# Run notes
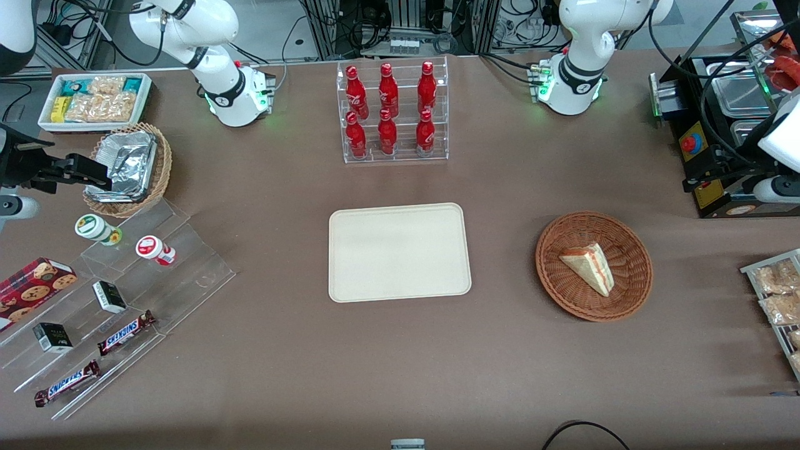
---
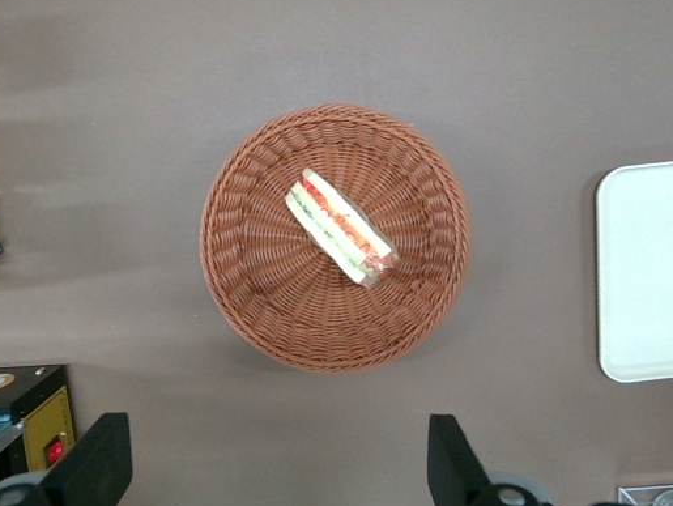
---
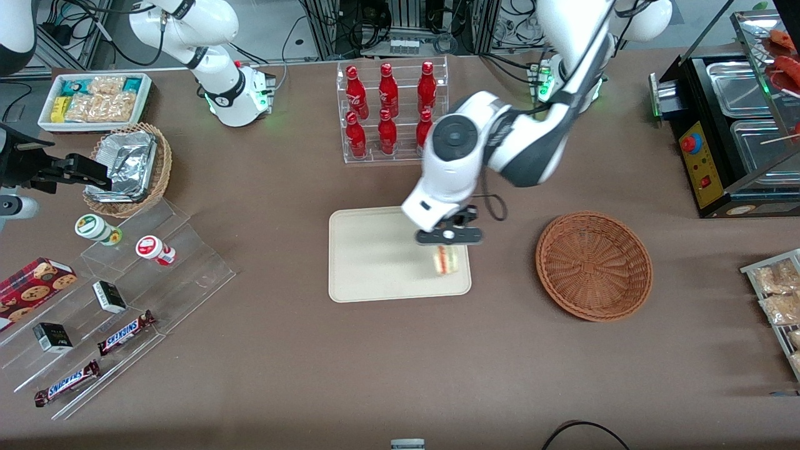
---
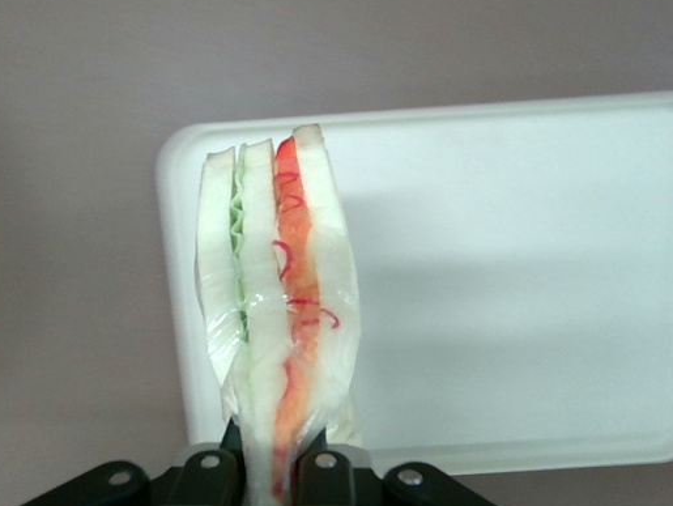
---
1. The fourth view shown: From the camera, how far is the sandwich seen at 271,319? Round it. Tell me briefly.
About 14 cm.
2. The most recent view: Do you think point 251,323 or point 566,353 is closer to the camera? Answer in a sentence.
Pretty sure it's point 251,323.
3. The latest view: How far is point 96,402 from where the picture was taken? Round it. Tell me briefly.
38 cm, roughly.
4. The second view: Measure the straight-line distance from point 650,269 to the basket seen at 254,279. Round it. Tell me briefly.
48 cm or so.
